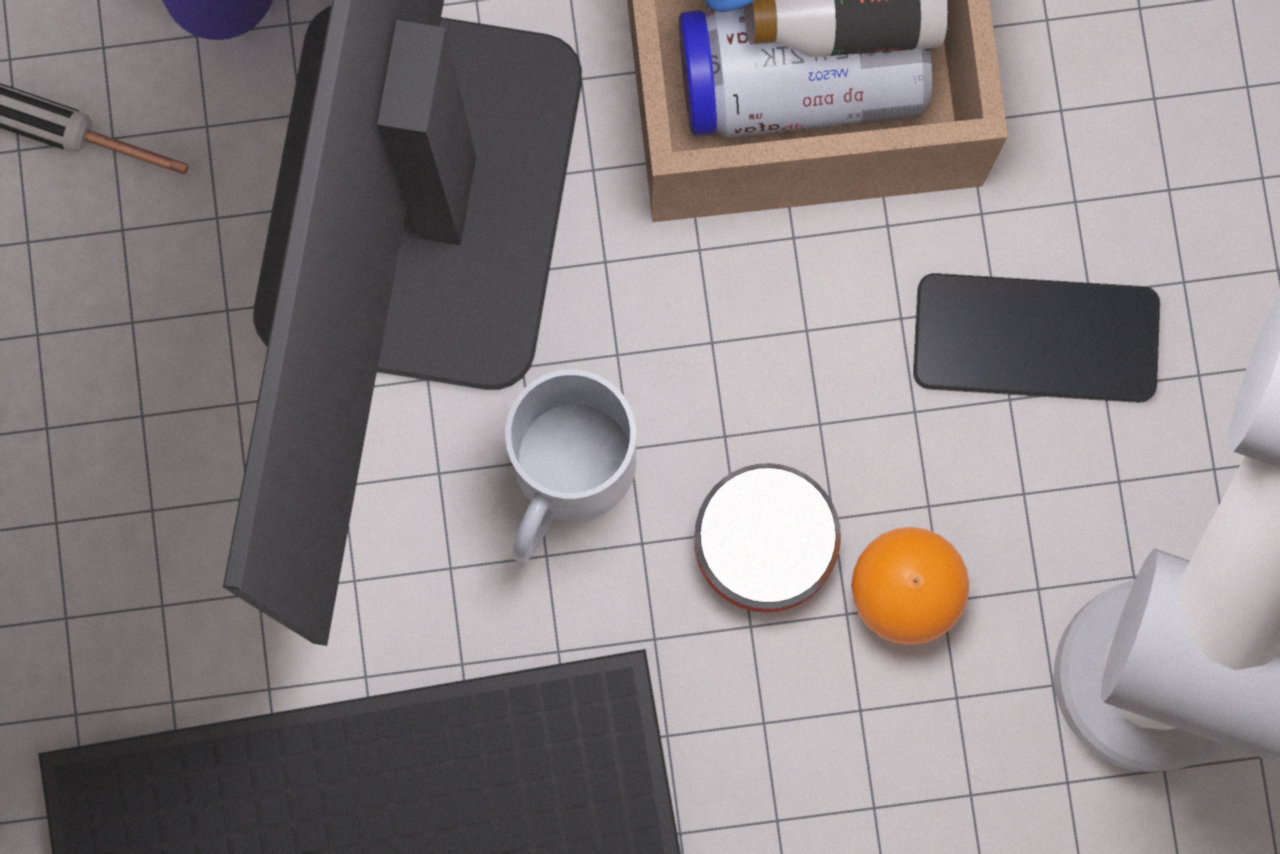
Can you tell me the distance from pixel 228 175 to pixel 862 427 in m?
0.41

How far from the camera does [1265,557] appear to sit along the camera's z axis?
1.38 meters

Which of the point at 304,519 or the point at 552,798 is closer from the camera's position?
the point at 304,519

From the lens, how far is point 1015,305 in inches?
66.58

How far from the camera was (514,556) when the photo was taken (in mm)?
1609

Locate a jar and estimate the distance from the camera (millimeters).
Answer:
(790, 82), 1641 millimeters

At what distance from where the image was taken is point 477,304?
5.544 ft

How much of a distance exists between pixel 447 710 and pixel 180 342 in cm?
27.4

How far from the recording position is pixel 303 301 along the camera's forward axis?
1289mm

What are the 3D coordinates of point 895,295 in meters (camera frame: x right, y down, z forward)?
(0.153, -0.079, 1.701)

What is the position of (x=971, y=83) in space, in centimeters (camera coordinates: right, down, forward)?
(19.0, -19.6, 162.5)

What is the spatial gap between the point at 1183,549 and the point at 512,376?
1.344ft

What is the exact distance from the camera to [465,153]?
1636mm

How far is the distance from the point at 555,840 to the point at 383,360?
30.0cm

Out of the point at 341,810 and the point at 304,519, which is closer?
the point at 304,519

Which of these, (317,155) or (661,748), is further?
(661,748)

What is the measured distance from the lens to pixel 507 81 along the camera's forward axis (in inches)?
67.32

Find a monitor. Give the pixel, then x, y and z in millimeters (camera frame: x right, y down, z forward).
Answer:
(349,252), at (-145, -87, 1414)

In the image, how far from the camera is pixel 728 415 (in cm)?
169.0
